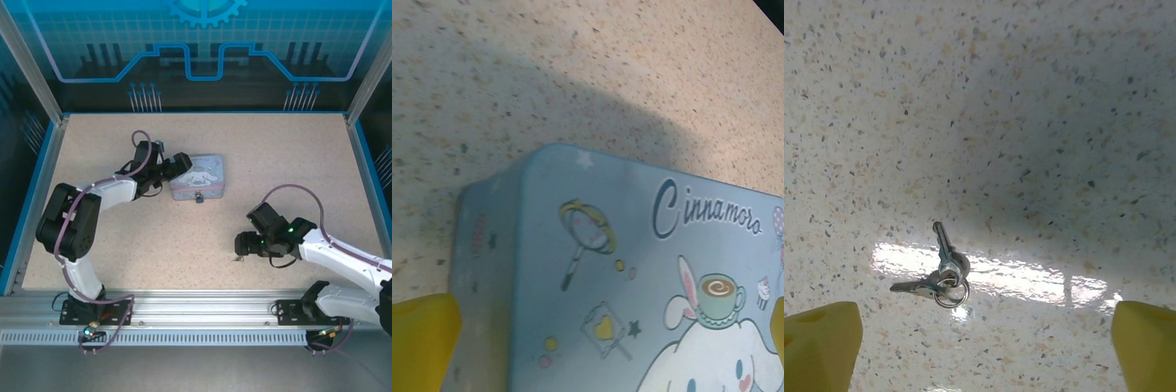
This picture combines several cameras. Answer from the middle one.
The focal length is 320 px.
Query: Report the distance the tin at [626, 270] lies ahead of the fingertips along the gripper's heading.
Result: Around 1.3cm
